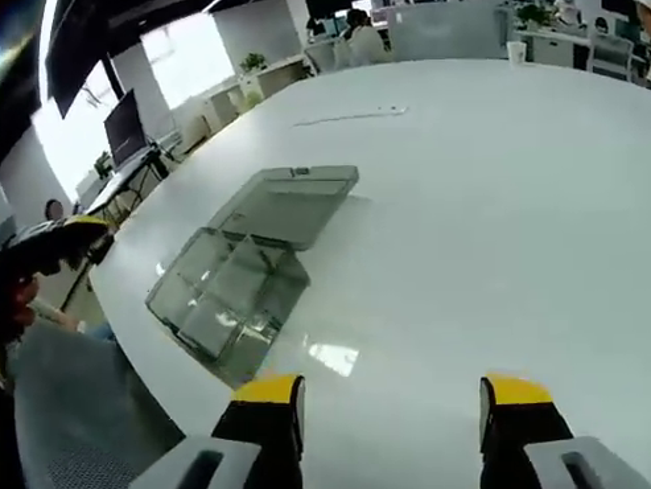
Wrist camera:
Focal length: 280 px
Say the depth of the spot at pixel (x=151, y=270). approx. 16.3 inches
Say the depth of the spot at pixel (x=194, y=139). approx. 172.1 inches
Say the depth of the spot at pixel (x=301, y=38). approx. 201.6 inches
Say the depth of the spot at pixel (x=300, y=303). approx. 9.7 inches
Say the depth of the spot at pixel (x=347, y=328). approx. 8.3 inches
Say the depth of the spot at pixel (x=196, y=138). approx. 172.6 inches
